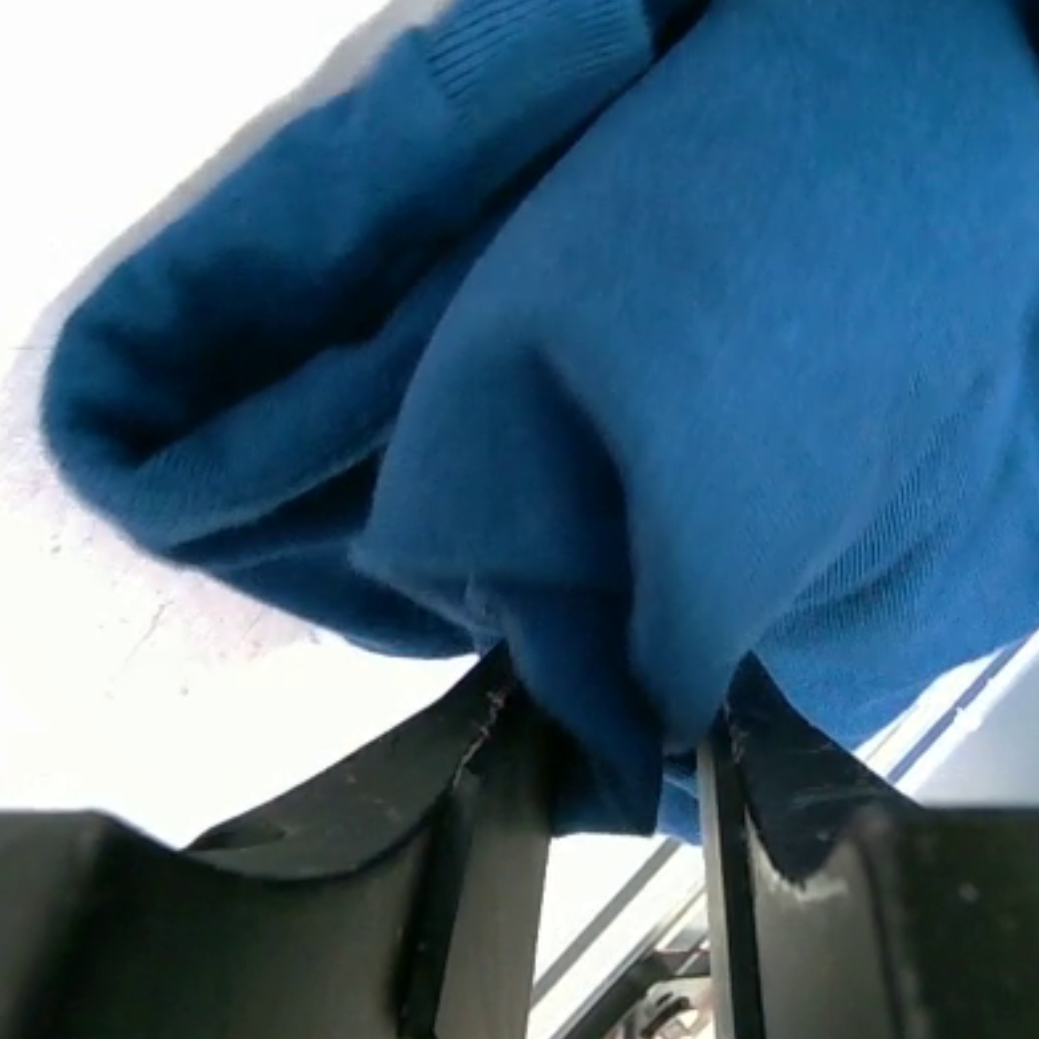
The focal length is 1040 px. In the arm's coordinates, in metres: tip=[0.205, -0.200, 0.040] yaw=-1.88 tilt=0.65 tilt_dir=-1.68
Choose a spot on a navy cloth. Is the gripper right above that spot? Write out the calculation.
Navy cloth: pixel (584, 348)
Going straight down, the gripper lands at: (523, 532)
Offset right in the image ≈ -0.011 m, after correcting for the viewing angle (in raw pixels, the point is right of the landing spot)
Offset up in the image ≈ 0.061 m
Image right, in the arm's axes = (cos(yaw), sin(yaw)) = (cos(-1.88), sin(-1.88)) = (-0.304, -0.953)
Image up, in the arm's axes = (-sin(yaw), cos(yaw)) = (0.953, -0.304)
Move = offset right × image right + offset up × image up = -0.011 × (-0.304, -0.953) + 0.061 × (0.953, -0.304) = (0.061, -0.008) m
Goal = tip + move = (0.205, -0.200) + (0.061, -0.008) = (0.266, -0.208) m
Length of the move = √(0.061² + (-0.008)²) = 0.062 m
Lined up (within 0.02 m)? 0.062 ≥ 0.02, so no
